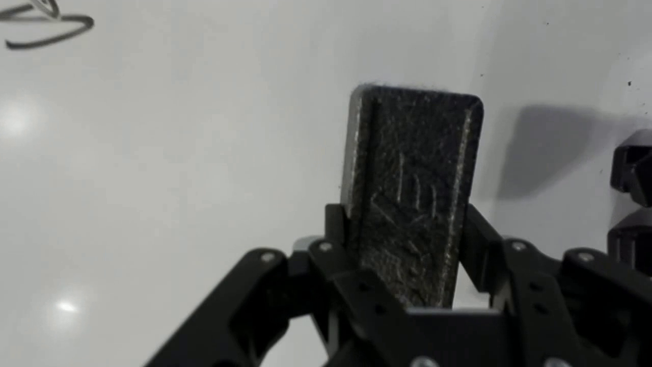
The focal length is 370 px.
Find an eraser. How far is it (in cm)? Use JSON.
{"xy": [415, 152], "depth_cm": 15.1}
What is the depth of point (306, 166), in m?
0.24
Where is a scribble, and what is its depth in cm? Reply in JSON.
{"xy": [52, 41], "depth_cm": 21.4}
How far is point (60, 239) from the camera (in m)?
0.23
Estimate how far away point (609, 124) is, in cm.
25.5
